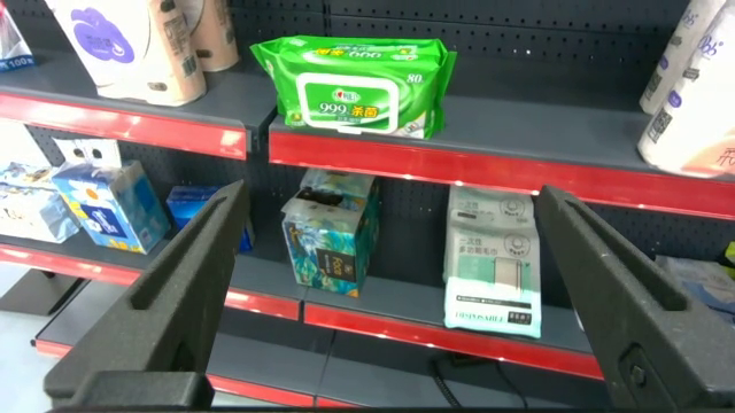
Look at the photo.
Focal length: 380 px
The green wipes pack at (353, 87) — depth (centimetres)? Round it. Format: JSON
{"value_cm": 40}
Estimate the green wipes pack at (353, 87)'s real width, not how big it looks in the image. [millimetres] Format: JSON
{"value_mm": 105}
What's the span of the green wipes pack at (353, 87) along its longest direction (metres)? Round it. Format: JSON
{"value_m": 0.19}
